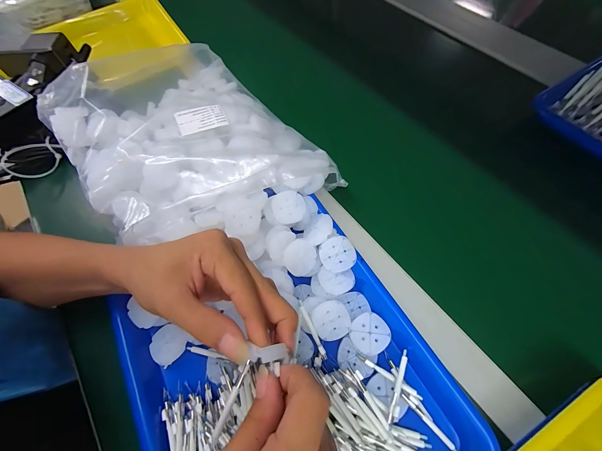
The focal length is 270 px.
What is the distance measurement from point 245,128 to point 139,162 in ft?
0.44

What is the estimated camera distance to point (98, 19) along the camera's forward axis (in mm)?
574

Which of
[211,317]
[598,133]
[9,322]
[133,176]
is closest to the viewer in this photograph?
[211,317]

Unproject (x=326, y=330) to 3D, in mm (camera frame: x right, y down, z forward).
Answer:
(25, 101, 262)

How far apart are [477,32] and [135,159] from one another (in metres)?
0.71

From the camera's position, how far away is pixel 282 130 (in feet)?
1.19

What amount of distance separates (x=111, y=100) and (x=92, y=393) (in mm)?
375

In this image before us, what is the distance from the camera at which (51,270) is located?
0.803 ft

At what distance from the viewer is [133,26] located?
59.6cm

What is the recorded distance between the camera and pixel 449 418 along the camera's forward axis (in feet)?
0.78

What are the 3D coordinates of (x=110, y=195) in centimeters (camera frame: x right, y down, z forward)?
(-22.2, -3.5, 31.7)

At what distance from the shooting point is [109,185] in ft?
1.03

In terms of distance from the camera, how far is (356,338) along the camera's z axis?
25.9cm

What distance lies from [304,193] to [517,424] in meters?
0.29

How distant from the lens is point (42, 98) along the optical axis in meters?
0.36

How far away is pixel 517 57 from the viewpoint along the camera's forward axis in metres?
0.55

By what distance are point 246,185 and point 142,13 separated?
0.60 meters

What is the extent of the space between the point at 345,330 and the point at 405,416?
3.30 inches

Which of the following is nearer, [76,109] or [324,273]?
[324,273]

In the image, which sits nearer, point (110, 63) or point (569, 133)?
point (569, 133)

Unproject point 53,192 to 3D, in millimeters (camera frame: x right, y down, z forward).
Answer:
(-371, -50, 408)

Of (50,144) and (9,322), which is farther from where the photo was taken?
(50,144)

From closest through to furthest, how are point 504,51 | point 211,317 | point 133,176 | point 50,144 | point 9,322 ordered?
point 211,317, point 9,322, point 133,176, point 50,144, point 504,51
